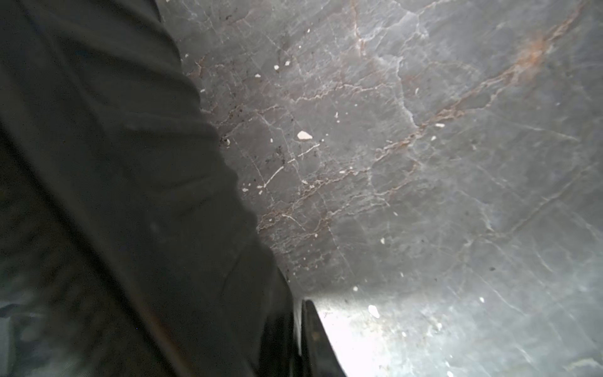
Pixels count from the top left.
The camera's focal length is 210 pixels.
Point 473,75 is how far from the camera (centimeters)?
~11.3 centimeters
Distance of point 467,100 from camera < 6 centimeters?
no
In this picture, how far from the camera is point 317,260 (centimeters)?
~12.8 centimeters
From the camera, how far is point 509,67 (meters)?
~0.109 meters
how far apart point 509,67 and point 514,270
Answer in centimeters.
~9.7 centimeters
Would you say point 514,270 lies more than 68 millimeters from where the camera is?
yes
